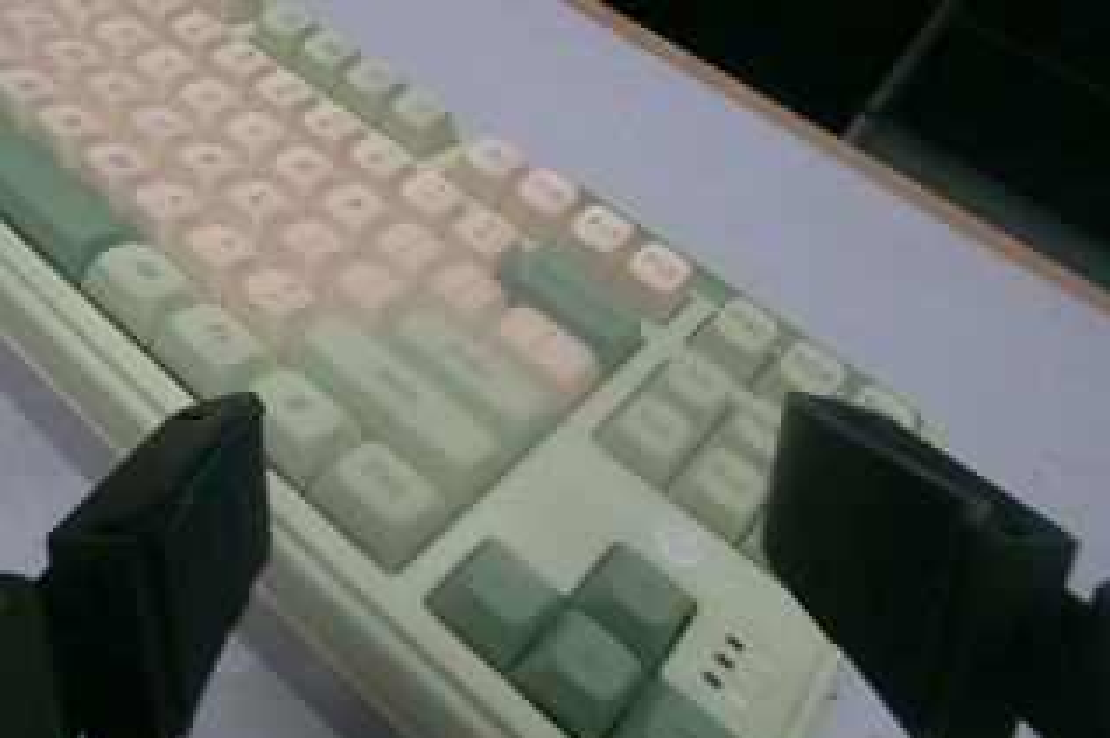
1. Which direction, left or right from the camera's perspective, does the green space bar travel if someone pushes it directly toward the Ctrl key at [379, 498]?
A. left
B. right
B. right
2. An arrow in the image starts at the green space bar and ends at the Ctrl key at [379, 498]. Ignoring vertical movement, which way does it point, right or left?
A. left
B. right
B. right
